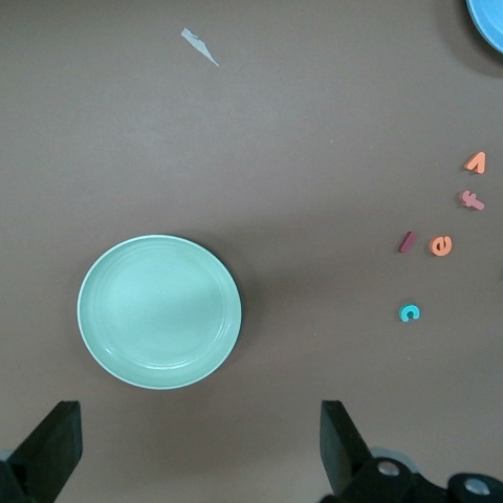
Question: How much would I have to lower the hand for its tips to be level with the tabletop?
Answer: The tips are 0.348 metres up.

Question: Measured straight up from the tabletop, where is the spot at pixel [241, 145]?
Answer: It's 0.000 metres up.

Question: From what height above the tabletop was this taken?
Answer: It's 0.496 metres up.

